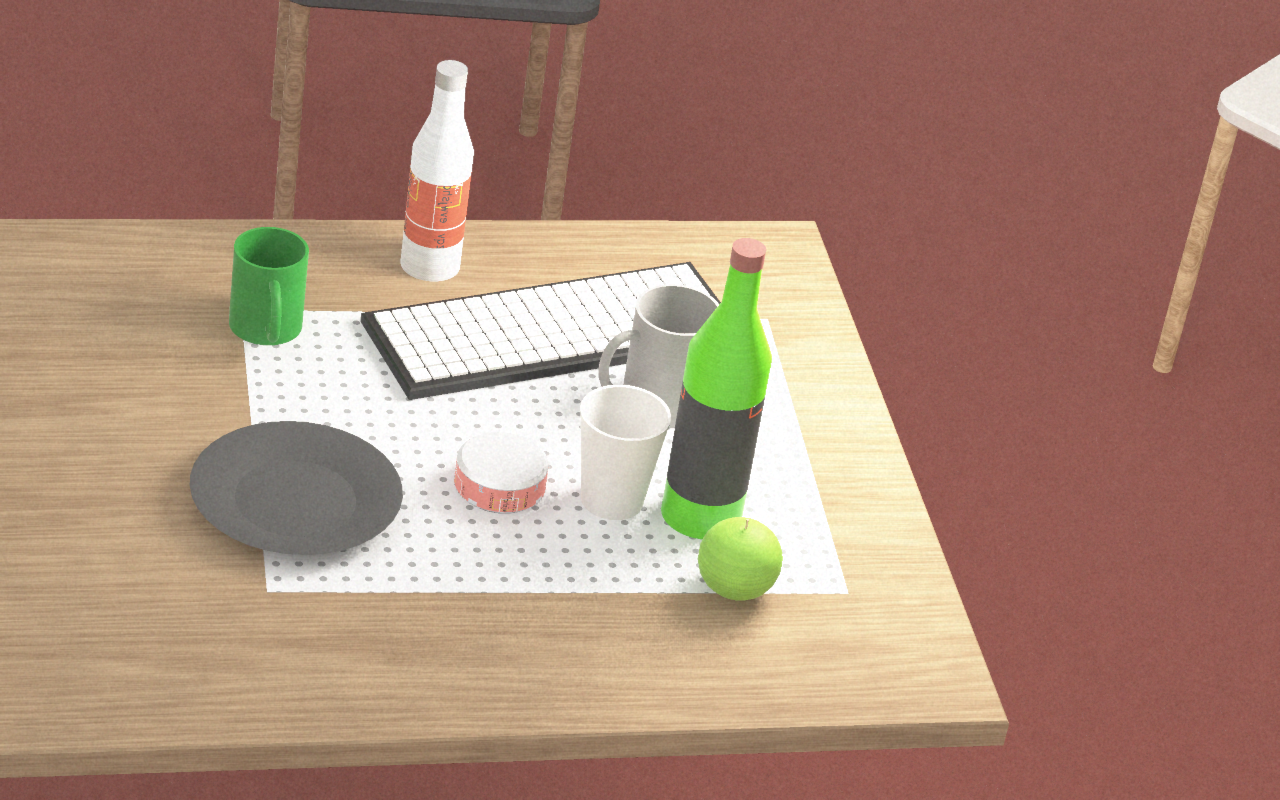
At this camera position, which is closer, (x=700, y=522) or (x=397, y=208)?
(x=700, y=522)

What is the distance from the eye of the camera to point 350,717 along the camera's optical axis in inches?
114.53

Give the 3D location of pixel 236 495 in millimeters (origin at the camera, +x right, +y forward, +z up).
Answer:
(-366, 3117, -87)

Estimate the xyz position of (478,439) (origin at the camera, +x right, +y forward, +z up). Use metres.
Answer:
(-0.149, 3.179, -0.036)

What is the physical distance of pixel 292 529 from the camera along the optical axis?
3.09 meters

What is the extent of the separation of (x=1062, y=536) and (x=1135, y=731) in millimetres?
385

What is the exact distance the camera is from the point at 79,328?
3.29 meters

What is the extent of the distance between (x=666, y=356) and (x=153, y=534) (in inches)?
20.28

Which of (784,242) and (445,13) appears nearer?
(784,242)

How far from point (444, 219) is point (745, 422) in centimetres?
46.1

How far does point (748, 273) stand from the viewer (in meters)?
3.01

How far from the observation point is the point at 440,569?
307.8 cm

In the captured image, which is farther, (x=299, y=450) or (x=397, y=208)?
(x=397, y=208)

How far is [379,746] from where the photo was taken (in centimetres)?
289.4

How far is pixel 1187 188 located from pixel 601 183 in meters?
0.94

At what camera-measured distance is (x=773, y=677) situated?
3.02 metres

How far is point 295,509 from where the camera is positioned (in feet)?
10.21
